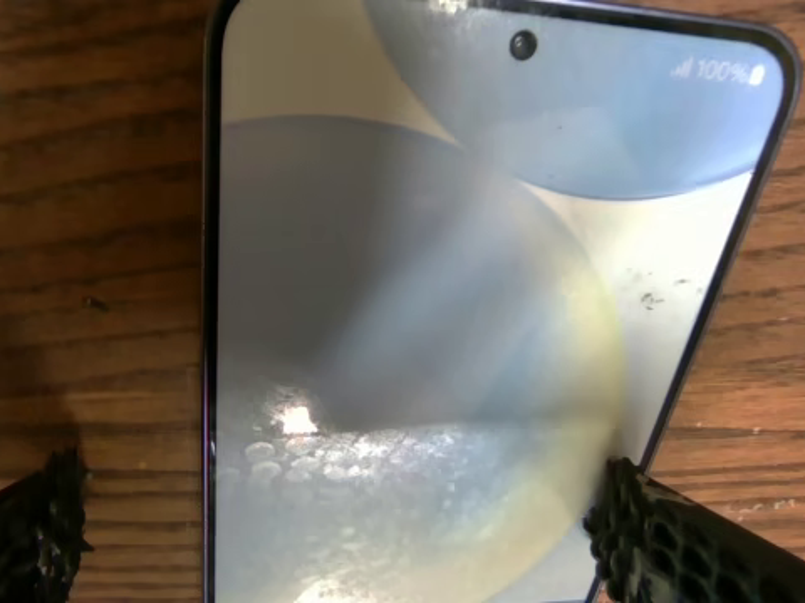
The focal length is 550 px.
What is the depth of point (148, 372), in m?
0.091
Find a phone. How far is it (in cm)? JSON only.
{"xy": [490, 158], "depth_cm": 7.8}
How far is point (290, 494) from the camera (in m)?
0.099
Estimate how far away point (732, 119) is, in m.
0.078
